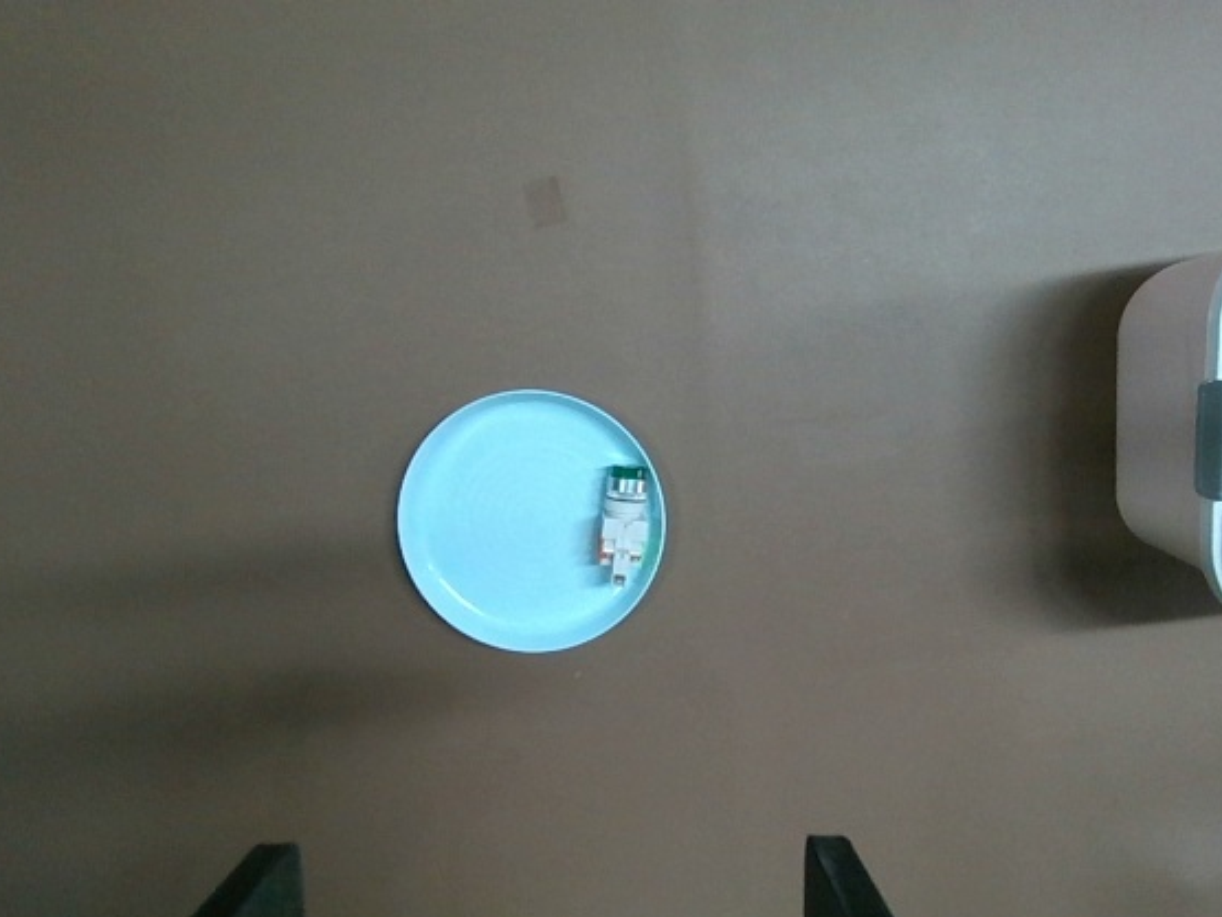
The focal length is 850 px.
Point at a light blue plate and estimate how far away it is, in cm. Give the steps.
Pixel: (504, 482)
Endpoints: (398, 521), (664, 521)
Apparent size = 664 - 398 = 266 px
Actual size ≈ 18.4 cm
Distance from the camera = focal length × actual size / apparent size = 850 × 18.4 / 266 = 58.8 cm
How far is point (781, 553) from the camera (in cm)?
60.8
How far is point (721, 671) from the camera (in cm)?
62.5
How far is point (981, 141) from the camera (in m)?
0.555
